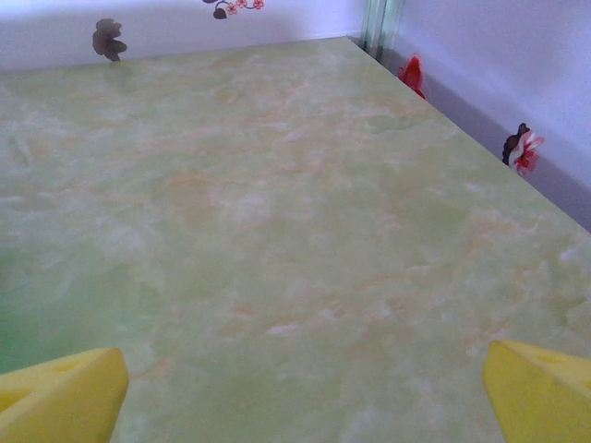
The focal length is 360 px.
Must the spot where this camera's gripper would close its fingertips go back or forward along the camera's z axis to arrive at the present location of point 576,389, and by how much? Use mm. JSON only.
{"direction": "back", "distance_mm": 27}

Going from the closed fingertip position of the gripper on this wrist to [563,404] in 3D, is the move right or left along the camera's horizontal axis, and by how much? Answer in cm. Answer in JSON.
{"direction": "right", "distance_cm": 4.8}

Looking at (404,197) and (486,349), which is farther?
(404,197)

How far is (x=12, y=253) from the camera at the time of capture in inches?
8.00

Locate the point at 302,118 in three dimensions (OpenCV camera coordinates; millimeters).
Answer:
(4, -92, 319)

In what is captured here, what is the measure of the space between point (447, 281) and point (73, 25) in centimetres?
42.1

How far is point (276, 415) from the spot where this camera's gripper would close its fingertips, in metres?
0.072

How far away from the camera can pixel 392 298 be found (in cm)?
19.1

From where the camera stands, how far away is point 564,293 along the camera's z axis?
7.78 inches

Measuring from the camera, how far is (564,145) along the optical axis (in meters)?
0.288

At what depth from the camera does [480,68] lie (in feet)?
1.136

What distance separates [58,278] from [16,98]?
0.775 feet

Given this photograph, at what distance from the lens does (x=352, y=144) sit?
29.3 centimetres

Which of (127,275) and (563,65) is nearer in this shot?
(127,275)

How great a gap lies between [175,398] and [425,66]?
42.0 centimetres

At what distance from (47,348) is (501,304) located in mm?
228

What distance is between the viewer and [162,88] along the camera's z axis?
350 mm

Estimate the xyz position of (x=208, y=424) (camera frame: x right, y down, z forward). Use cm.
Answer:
(-3.7, 8.3, 14.6)

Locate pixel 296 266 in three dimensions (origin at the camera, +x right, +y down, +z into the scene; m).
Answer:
(-0.001, 0.025, 0.204)

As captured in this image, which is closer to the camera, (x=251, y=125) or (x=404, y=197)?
(x=404, y=197)

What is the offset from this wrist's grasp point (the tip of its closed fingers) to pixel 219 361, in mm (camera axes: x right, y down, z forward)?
(-38, 27, 72)

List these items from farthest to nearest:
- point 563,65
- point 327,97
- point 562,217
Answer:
point 327,97
point 563,65
point 562,217

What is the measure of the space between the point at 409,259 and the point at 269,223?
0.287ft

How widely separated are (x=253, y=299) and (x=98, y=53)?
353mm

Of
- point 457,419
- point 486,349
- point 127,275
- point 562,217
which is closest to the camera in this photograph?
point 457,419

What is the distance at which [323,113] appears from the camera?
326mm

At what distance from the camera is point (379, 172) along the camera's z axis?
268mm
